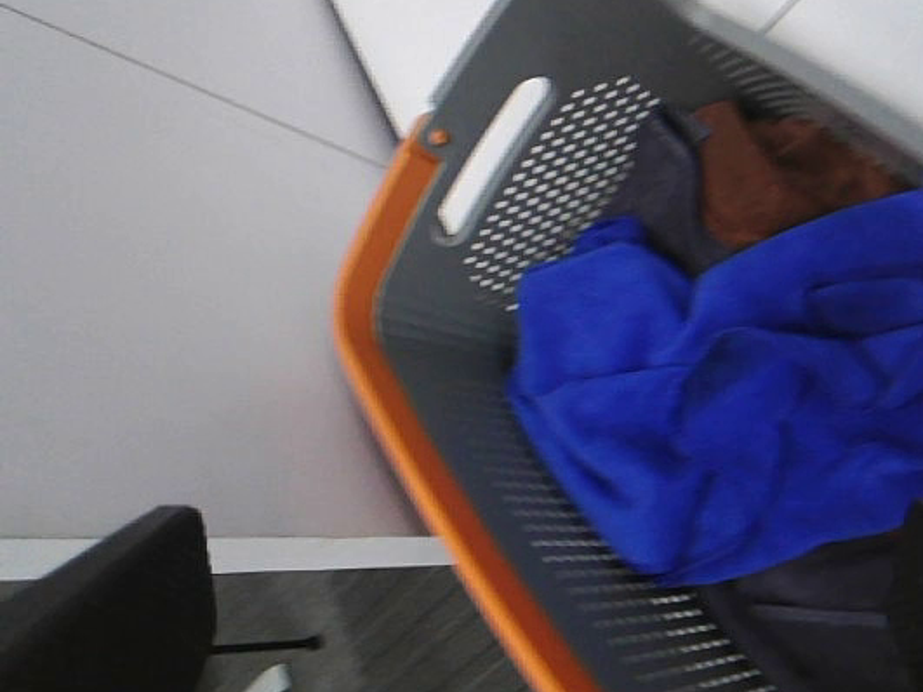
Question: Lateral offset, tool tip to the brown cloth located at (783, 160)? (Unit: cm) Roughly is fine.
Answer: Centering the tool tip on the brown cloth located at (783, 160) calls for a sideways translation of 14 centimeters to the right.

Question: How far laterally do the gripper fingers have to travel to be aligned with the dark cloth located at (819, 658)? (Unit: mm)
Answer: The left/right displacement of the dark cloth located at (819, 658) relative to the tool tip is 129 millimeters to the right.

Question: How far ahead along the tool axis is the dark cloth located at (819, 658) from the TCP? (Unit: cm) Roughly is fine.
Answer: Along the gripper's pointing direction, the dark cloth located at (819, 658) lies ahead of the fingertips by 22 centimeters.

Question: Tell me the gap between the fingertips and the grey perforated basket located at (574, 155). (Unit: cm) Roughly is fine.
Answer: The separation between the fingertips and the grey perforated basket located at (574, 155) measures 44 centimeters.

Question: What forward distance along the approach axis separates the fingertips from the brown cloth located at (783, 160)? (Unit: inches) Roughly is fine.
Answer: The remaining forward travel before the fingers are even with the brown cloth located at (783, 160) is 15 inches.

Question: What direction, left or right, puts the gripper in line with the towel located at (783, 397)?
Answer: Horizontally, the towel located at (783, 397) is offset from the gripper to the right.

